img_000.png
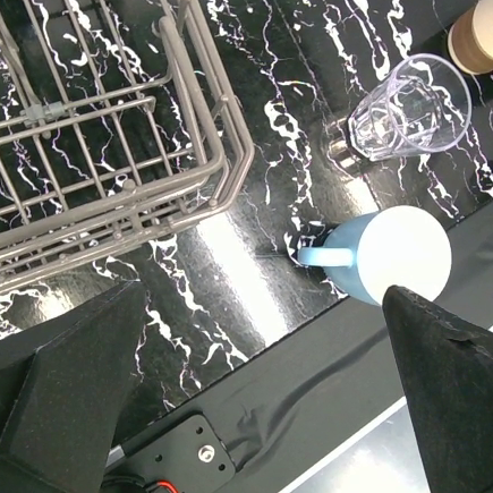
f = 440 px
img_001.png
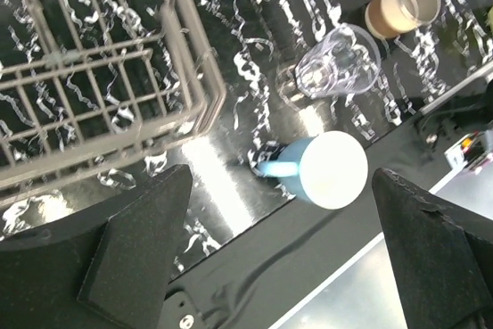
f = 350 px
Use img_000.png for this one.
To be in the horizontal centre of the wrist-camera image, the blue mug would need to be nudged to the left.
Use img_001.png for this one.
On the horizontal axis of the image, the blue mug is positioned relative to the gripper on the right.
